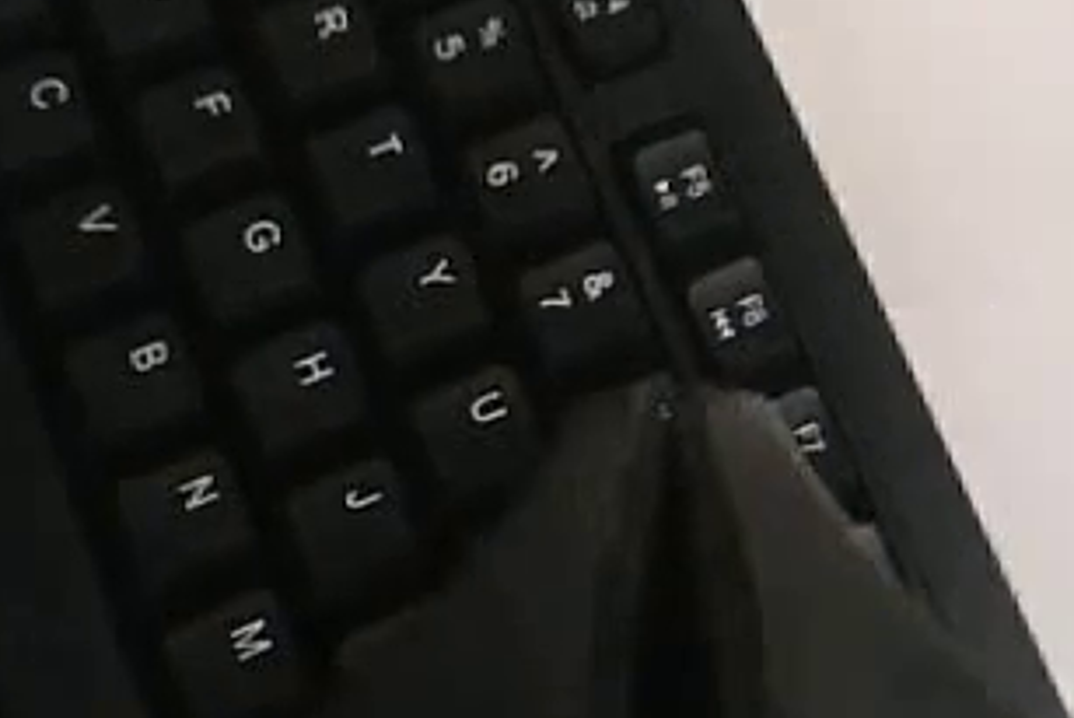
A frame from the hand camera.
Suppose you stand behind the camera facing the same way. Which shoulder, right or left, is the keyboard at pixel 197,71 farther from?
Right.
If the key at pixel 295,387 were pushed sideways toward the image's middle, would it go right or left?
Right.
